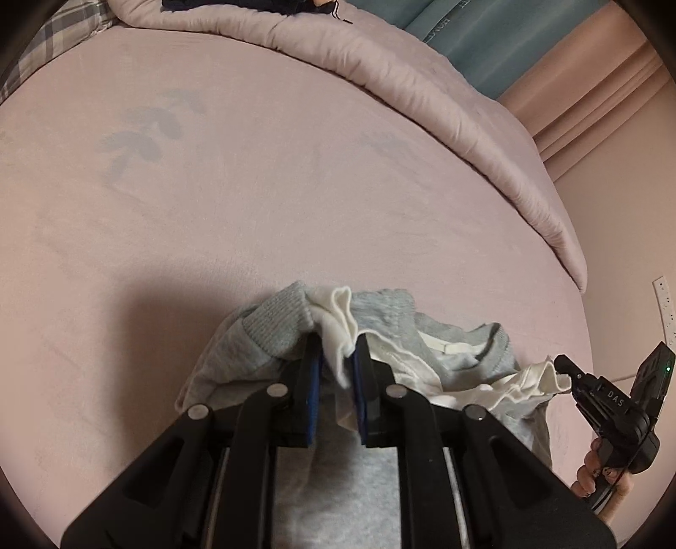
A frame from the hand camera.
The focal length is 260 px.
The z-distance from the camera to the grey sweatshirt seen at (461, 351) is 8 inches.
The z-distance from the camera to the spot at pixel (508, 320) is 11 inches.
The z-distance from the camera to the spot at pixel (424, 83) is 13 inches.
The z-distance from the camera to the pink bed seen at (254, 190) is 7 inches.
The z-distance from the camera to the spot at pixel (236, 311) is 5 inches.
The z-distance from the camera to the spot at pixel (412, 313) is 7 inches.
